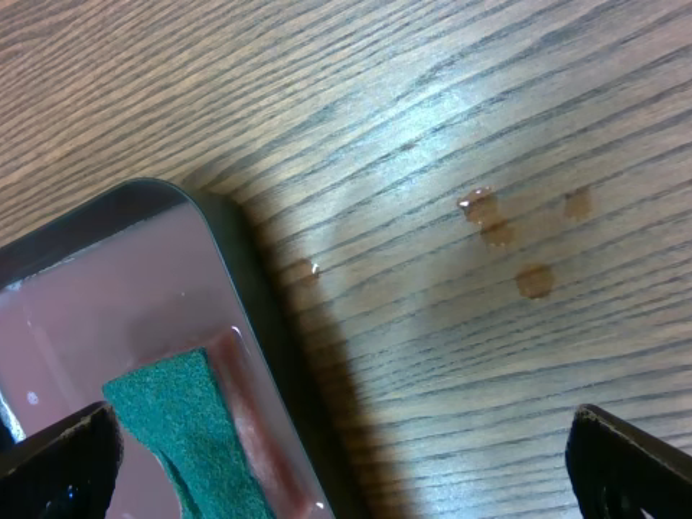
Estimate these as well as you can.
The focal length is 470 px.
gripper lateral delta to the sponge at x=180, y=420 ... 2.6 inches left.
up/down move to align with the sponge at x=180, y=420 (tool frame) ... 2.7 inches down.
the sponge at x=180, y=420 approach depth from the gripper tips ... 2.9 inches.
